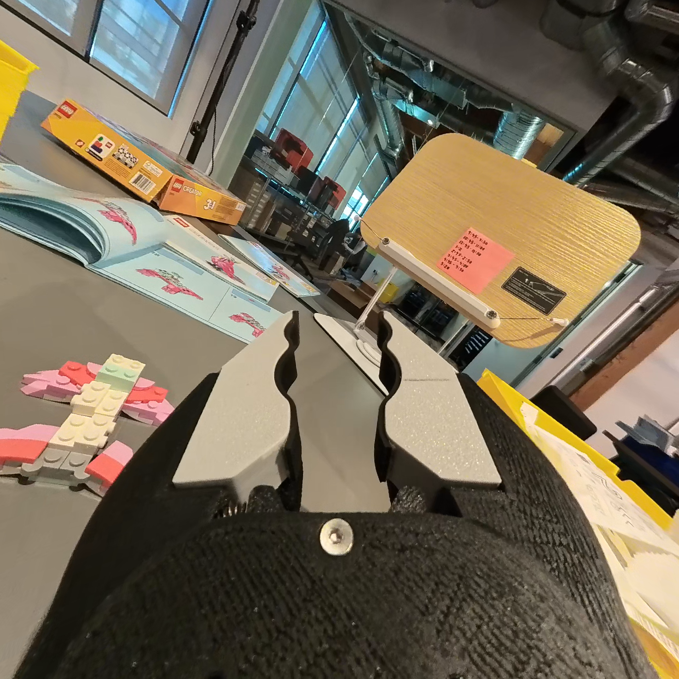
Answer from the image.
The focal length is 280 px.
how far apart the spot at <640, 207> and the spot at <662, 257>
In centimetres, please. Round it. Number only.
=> 58
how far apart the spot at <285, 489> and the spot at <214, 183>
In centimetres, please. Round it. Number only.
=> 67
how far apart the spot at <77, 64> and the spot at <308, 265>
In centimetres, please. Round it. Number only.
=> 283
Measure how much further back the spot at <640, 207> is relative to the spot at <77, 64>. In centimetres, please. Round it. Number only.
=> 89
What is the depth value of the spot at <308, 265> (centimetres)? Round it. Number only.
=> 436
